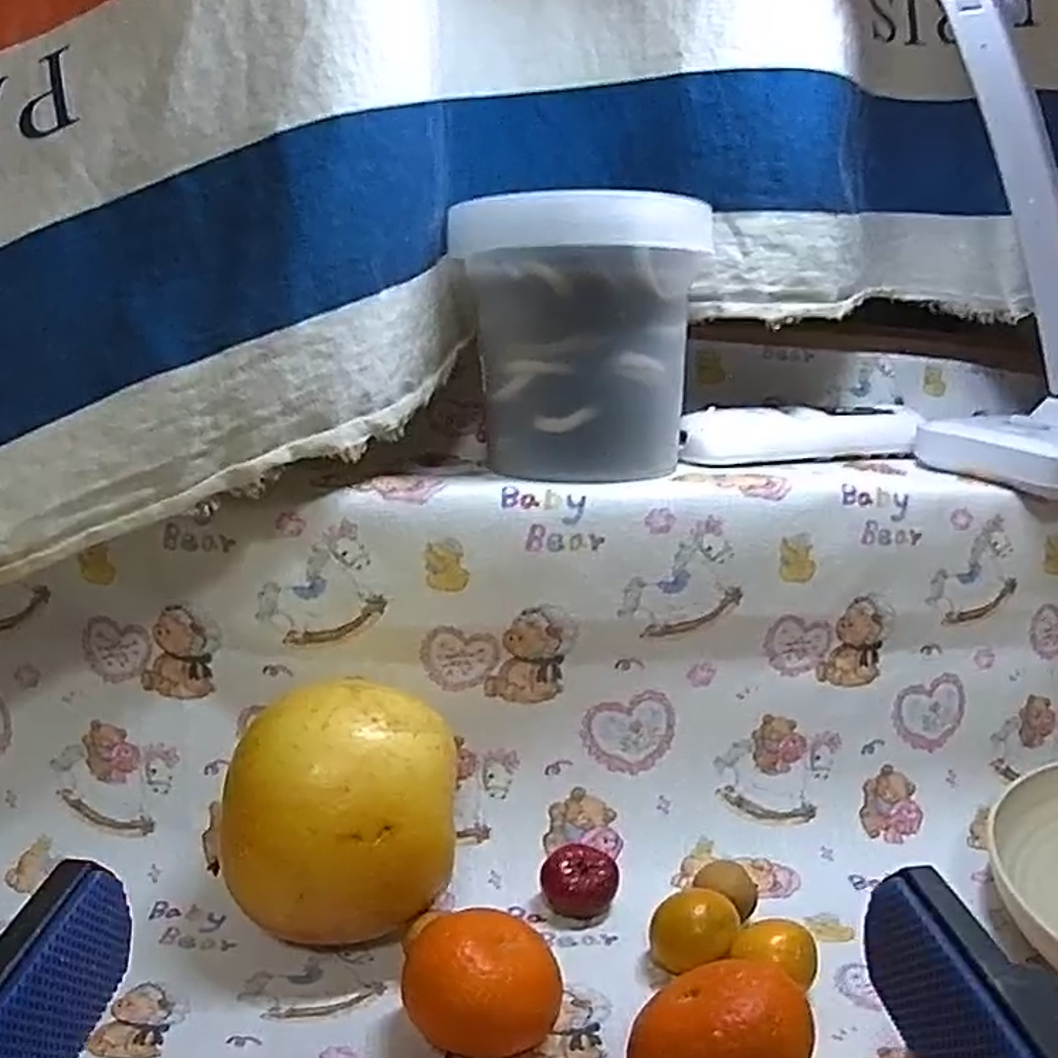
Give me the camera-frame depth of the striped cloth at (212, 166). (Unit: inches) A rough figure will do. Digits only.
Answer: 10
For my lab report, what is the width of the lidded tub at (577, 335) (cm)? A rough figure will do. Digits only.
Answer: 8
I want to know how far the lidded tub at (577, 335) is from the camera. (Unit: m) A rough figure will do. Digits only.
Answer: 0.30
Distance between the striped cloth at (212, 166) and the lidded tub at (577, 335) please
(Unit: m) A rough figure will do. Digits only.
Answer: 0.14
